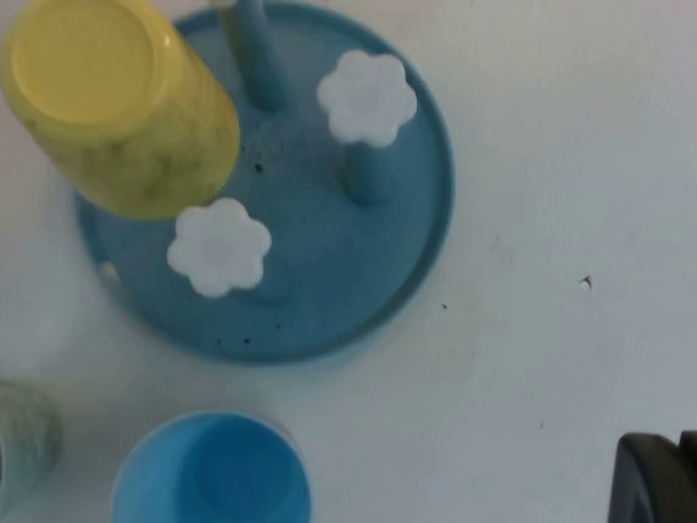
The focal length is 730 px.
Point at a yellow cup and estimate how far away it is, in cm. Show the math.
Position in the image: (123, 103)
Edges: (51, 159), (186, 44)
Span in the image = √((186 - 51)² + (159 - 44)²) = 177 px
Actual span ≈ 6.3 cm
Depth = focal length × actual span / span in the image = 730 × 6.3 / 177 = 26.0 cm
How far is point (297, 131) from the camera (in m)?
0.405
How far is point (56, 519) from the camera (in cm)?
37.5
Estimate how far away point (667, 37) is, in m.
0.423
